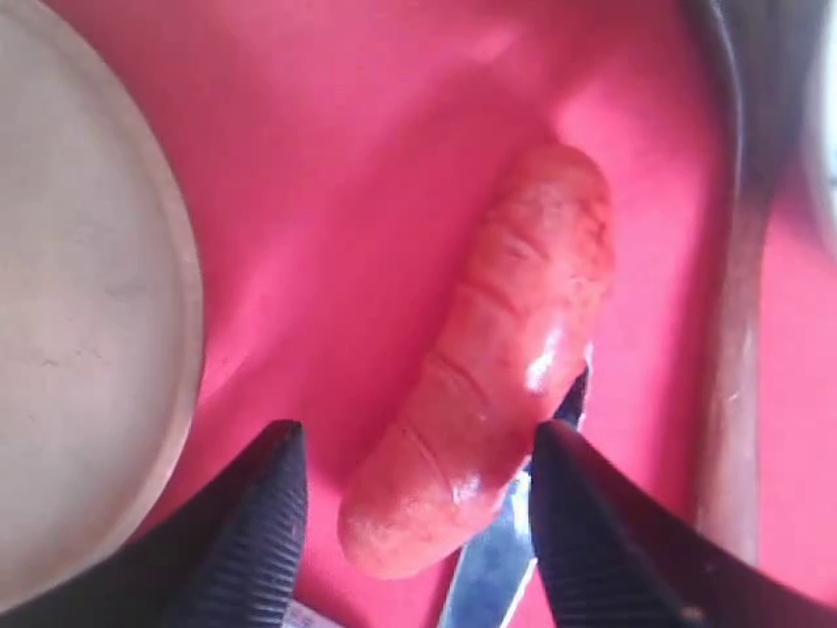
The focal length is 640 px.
Q: Can I get the width of the sausage, in centimetres? Answer in JSON.
A: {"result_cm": 2.7}
Q: Give me the range from the camera to the sausage. (in centimetres) Answer in JSON.
A: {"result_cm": 11.9}
Q: What would the sausage measure tip to tip, in centimetres? Answer in JSON.
A: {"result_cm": 9.1}
Q: Need depth of the knife from the camera. (in centimetres) Answer in JSON.
A: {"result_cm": 14.9}
